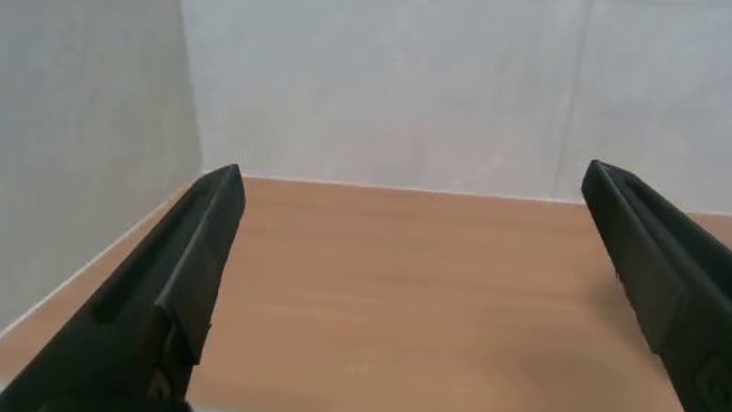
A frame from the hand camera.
From the lens, pixel column 41, row 232 is about 65.3 cm away.
From the lens, pixel column 84, row 258 is about 74.2 cm away.
From the lens, pixel column 327, row 34 is about 90.0 cm away.
From the lens, pixel column 652, row 130 is about 89.8 cm away.
From the lens, pixel column 104, row 118 is about 75.4 cm away.
